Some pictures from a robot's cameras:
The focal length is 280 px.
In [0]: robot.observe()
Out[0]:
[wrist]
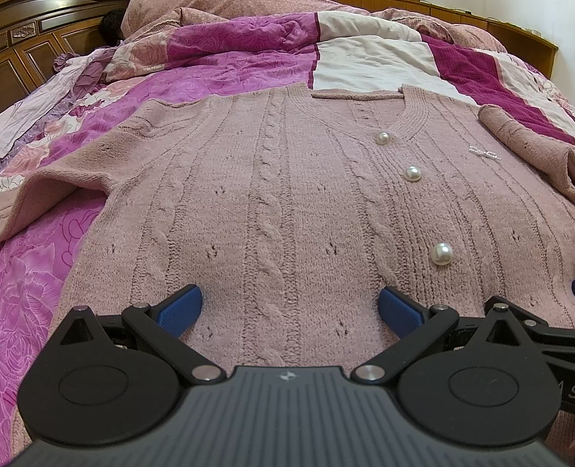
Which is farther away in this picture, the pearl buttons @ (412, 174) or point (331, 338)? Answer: the pearl buttons @ (412, 174)
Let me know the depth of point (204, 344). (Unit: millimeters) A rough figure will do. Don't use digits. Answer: one hundred twenty-three millimetres
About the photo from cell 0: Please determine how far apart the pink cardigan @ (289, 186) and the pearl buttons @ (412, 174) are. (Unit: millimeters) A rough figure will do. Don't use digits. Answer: eighty-nine millimetres
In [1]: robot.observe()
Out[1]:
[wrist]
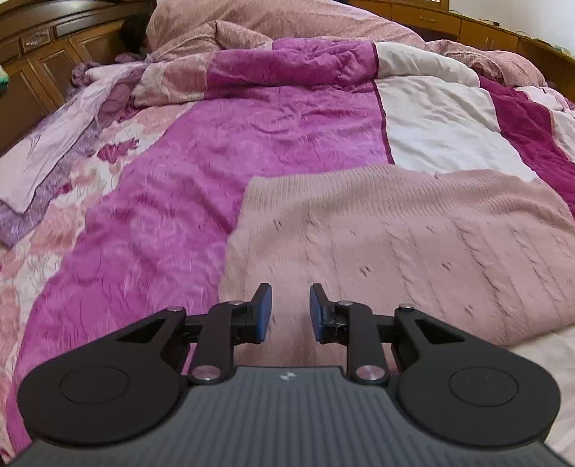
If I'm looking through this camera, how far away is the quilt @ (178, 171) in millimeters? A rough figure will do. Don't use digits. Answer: three hundred fifty-four millimetres
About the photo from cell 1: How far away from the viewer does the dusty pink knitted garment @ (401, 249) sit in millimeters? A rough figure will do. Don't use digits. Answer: two hundred thirty-six millimetres
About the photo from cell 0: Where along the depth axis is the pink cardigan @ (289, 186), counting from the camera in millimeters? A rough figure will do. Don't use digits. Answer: one hundred ninety millimetres
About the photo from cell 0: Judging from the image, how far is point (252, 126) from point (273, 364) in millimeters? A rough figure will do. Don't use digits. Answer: two hundred thirty-two millimetres
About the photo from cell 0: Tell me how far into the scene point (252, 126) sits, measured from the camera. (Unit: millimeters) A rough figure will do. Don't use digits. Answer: two hundred seventy-one millimetres
